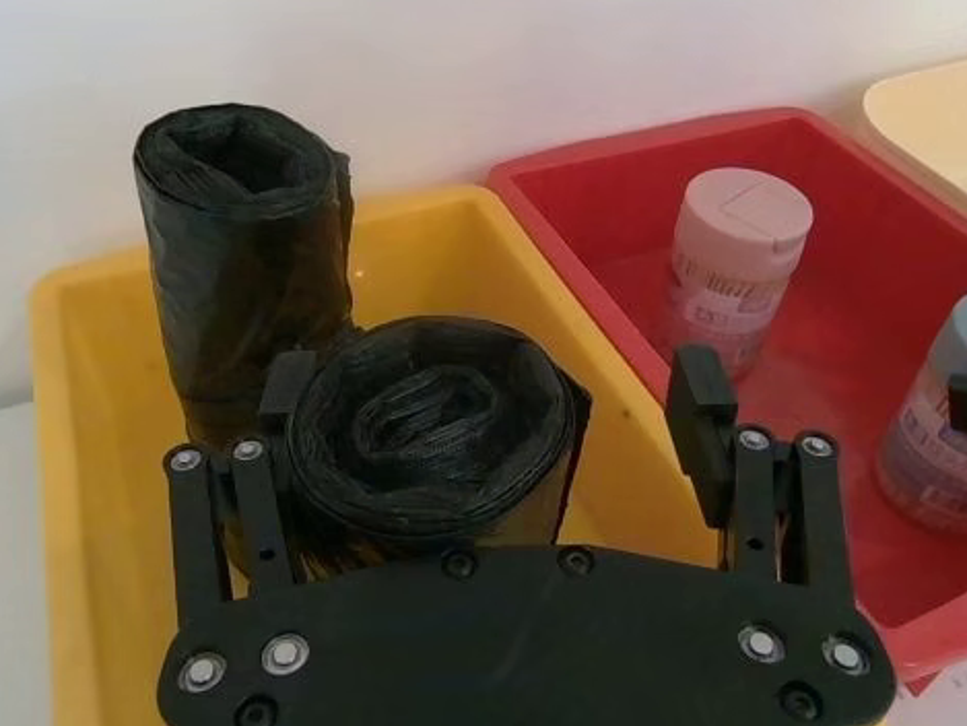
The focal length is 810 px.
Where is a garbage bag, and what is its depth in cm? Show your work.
Pixel: (248, 205)
Endpoints: (153, 287), (344, 256)
Apparent size = sqrt((344 - 153)**2 + (287 - 256)**2) = 193 px
Physical size ~ 4.7 cm
Depth = focal length * physical size / apparent size = 810 * 4.7 / 193 = 19.7 cm
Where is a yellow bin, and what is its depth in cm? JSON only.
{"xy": [444, 250], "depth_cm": 36.2}
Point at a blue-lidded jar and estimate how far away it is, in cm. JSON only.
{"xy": [953, 479], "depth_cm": 29.8}
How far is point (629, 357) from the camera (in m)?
0.284
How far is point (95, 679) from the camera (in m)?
0.200
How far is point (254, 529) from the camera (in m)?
0.136
